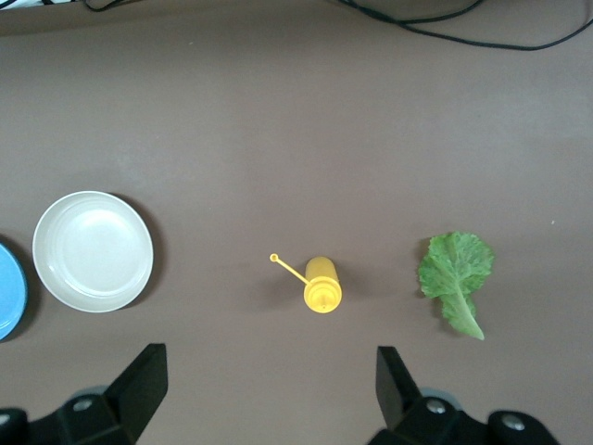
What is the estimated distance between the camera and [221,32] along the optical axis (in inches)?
21.95

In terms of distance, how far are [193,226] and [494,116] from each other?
20.08 inches

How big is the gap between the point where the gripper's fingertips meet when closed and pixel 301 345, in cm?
46.1

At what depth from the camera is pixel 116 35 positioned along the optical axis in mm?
563

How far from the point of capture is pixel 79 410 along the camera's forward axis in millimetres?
102

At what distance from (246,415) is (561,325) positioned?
1.796ft

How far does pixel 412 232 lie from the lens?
0.578m

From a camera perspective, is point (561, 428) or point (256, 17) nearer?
point (256, 17)

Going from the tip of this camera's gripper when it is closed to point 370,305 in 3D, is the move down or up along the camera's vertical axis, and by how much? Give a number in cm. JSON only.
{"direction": "down", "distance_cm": 7.5}

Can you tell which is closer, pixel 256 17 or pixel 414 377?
pixel 256 17

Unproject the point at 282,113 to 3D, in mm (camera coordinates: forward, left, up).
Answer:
(566, 26, 174)

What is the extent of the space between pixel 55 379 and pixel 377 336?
22.21 inches

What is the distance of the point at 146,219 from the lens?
0.589m

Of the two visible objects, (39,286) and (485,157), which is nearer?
(485,157)

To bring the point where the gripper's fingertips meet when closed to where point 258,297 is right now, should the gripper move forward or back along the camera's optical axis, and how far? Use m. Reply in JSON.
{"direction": "forward", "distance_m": 0.432}

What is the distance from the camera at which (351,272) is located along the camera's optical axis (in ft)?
1.926

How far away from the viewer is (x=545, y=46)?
54.4 cm

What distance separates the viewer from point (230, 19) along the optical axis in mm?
555

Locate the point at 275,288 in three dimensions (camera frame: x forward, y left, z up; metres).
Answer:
(0.593, 0.038, -0.107)

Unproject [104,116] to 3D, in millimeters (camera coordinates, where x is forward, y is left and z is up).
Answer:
(575, 315, 174)

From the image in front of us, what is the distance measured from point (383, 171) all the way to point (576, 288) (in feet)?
1.216

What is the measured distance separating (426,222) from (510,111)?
0.214m

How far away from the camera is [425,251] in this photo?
580mm

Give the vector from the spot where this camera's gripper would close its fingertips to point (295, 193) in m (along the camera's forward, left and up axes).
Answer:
(0.414, -0.005, 0.109)

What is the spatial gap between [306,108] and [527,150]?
355 mm
